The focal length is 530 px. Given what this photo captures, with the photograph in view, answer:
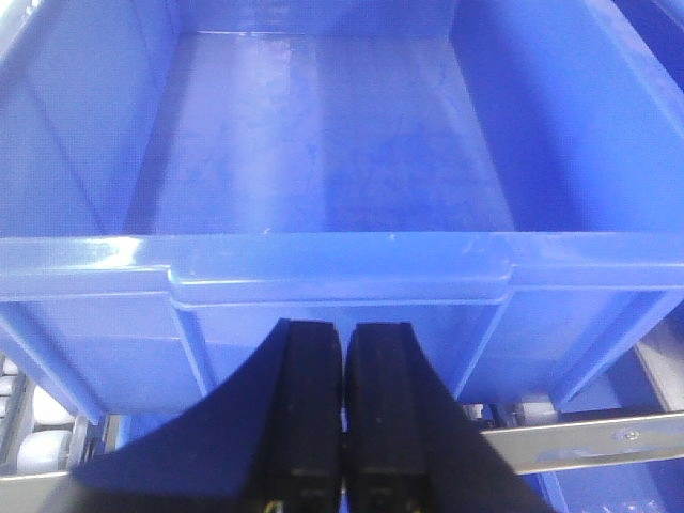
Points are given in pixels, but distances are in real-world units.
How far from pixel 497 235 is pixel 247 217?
0.26 meters

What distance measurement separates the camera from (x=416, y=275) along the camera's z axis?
18.9 cm

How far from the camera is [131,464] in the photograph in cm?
6.4

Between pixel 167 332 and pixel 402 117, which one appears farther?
pixel 402 117

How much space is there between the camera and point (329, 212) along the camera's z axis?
17.29 inches

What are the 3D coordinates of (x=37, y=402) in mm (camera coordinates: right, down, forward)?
(-180, 106, 331)

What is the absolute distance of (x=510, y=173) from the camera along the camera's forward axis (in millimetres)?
442

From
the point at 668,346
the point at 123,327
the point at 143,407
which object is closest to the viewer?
the point at 123,327

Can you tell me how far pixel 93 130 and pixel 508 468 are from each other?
1.179 feet

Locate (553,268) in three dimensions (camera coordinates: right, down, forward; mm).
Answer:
(83, 14, 196)

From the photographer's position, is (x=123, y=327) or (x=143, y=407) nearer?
(x=123, y=327)

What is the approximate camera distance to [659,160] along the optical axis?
26.3cm

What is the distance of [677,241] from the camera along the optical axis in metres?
0.20

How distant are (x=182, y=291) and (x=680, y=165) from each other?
231mm

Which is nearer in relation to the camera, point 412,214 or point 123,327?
point 123,327

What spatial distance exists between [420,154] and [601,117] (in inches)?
7.57

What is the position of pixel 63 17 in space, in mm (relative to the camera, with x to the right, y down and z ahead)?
(-162, -131, 327)

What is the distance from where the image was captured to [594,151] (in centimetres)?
31.9

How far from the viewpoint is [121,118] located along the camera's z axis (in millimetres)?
417

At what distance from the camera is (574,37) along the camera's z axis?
34.3 centimetres

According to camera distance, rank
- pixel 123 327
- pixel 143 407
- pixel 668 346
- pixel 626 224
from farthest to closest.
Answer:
1. pixel 668 346
2. pixel 143 407
3. pixel 626 224
4. pixel 123 327

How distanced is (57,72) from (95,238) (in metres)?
0.17

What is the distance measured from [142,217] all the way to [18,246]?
23.6 cm
